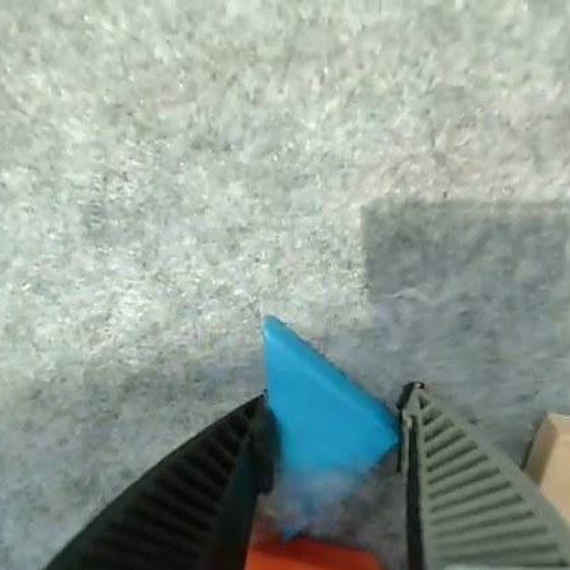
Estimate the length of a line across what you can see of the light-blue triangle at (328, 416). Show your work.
Real size ≈ 2.2 cm
Opposite edges: (275, 423), (388, 409)
Size in the image = √((388 − 275)² + (423 − 409)²) = 114 px
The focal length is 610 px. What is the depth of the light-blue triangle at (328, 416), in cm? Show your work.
Distance from the camera = focal length × real size ÷ size in the image = 610 × 2.2 ÷ 114 = 11.8 cm
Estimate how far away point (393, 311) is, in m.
0.110
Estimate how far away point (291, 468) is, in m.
0.122
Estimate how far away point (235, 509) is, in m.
0.103
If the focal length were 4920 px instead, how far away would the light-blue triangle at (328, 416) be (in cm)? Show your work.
Distance from the camera = focal length × real size ÷ size in the image = 4920 × 2.2 ÷ 114 = 94.9 cm
